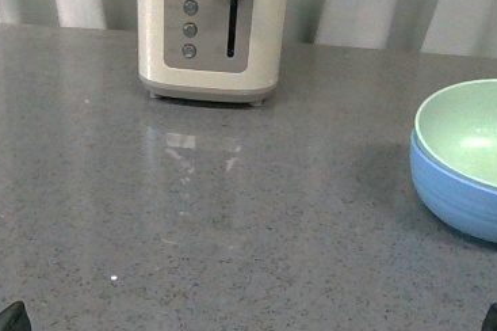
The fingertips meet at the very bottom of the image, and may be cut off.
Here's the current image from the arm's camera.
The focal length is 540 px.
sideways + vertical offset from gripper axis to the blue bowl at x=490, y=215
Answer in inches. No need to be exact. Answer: Go 7 in to the right and 4 in down.
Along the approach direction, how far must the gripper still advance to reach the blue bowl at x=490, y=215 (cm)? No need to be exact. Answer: About 23 cm, forward only.
